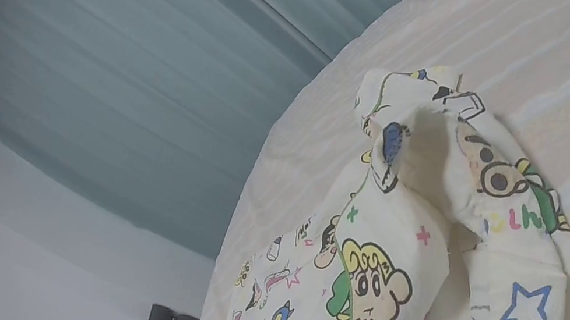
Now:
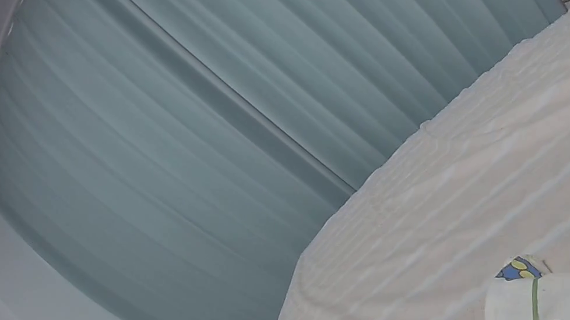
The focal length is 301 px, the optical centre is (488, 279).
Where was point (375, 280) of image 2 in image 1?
[325, 124]
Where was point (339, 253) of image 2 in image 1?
[305, 113]
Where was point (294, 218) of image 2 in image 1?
[271, 90]
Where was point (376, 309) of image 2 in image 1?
[319, 146]
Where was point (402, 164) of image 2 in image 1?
[378, 30]
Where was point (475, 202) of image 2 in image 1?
[422, 46]
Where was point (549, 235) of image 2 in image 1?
[466, 58]
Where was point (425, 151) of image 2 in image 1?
[400, 16]
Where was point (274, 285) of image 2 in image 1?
[249, 160]
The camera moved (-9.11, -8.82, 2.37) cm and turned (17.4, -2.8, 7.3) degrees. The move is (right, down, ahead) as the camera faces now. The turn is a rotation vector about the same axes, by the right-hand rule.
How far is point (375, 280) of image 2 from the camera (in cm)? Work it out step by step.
Same point in image 1: (325, 124)
Lens distortion: too large to triangulate
Estimated depth: about 50.3 cm
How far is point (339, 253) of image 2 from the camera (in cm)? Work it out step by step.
Same point in image 1: (305, 113)
Lens distortion: too large to triangulate
Estimated depth: about 74.2 cm
